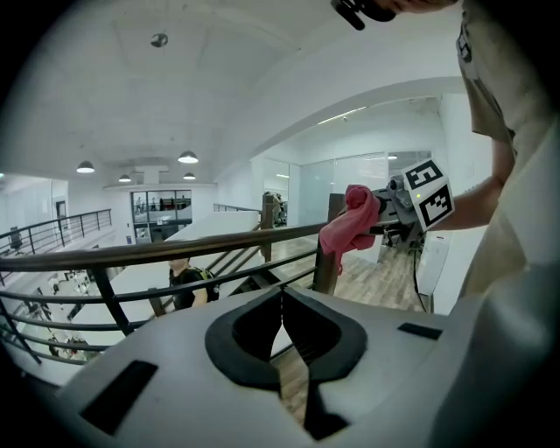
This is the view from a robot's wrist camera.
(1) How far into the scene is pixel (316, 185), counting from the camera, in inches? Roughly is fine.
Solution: 152
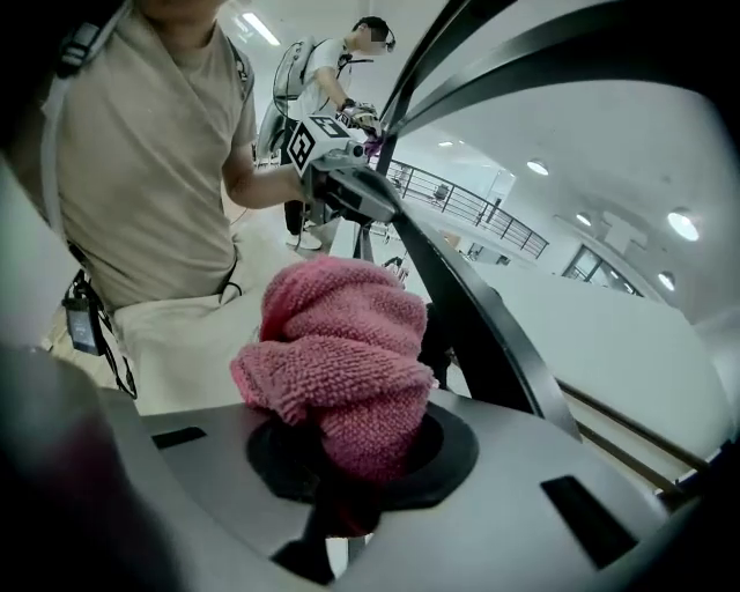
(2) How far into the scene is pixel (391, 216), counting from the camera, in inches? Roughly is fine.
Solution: 9
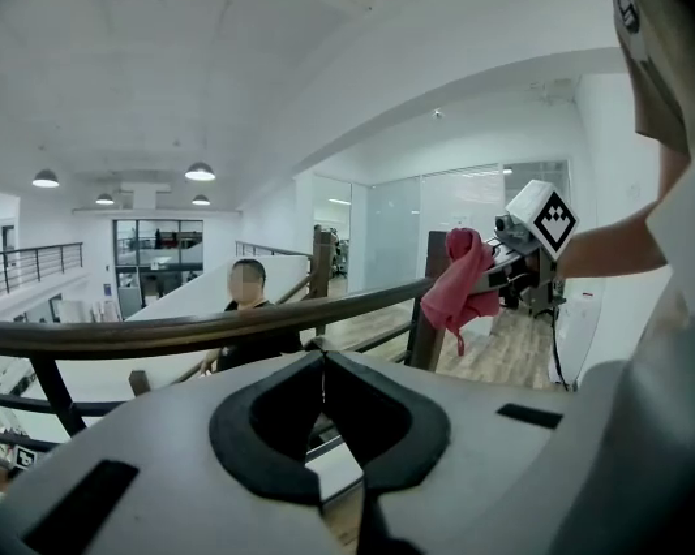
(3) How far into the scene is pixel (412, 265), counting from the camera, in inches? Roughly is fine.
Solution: 142
